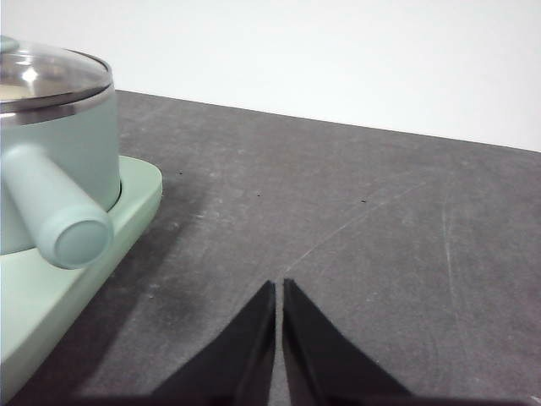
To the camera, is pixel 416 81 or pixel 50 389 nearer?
pixel 50 389

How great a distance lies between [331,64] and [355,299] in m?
0.48

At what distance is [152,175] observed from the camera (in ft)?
1.12

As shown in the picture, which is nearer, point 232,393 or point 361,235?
point 232,393

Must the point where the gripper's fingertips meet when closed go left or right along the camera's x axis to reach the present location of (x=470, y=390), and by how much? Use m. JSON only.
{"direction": "right", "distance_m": 0.128}

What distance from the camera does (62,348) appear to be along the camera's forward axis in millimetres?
244

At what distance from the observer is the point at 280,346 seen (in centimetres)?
26.7

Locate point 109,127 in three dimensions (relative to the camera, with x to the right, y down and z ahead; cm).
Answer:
(-11.5, -5.1, 26.3)

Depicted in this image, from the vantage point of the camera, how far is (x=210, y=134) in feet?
1.94

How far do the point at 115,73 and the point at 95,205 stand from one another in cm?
64.8

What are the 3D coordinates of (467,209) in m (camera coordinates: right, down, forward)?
(0.237, 0.010, 0.478)

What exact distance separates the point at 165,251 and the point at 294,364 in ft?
0.86

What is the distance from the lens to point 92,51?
2.338ft

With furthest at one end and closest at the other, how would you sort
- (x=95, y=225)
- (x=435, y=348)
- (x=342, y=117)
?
(x=342, y=117)
(x=435, y=348)
(x=95, y=225)

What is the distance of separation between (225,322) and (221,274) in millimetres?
52

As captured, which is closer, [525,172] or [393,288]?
[393,288]

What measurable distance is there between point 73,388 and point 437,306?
0.891 ft

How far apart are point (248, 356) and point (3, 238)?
21.4 cm

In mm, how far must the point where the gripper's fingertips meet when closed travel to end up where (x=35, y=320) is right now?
145

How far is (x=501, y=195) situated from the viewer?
1.713 ft

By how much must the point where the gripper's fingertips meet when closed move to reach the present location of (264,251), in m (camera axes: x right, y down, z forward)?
(-0.013, 0.017, 0.234)

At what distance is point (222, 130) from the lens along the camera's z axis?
2.025 feet

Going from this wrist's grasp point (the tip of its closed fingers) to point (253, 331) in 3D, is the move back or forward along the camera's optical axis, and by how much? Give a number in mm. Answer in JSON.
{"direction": "back", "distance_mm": 35}

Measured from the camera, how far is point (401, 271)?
35.5cm

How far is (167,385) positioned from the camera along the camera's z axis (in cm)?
7.0

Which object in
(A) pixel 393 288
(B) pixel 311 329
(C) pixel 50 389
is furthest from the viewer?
(A) pixel 393 288

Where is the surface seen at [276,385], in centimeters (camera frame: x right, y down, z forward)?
(0.0, 11.6, 24.2)
